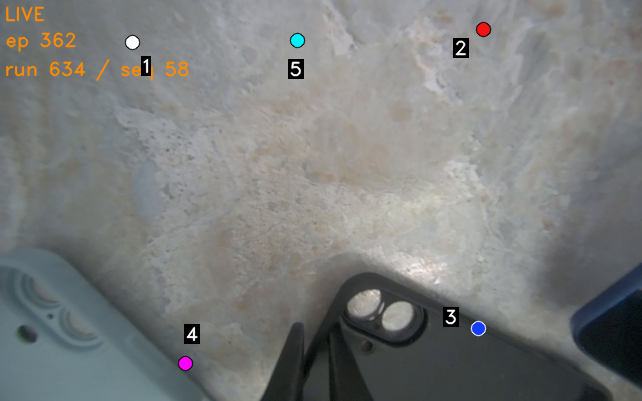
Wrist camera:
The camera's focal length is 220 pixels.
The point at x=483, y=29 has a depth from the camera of 8.6 cm.
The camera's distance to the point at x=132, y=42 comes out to 7.7 cm.
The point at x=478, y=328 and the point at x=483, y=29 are 11.9 cm apart.
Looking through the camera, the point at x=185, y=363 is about 9.7 cm away.
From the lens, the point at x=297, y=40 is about 8.1 cm away.
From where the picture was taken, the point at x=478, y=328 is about 10.4 cm away.
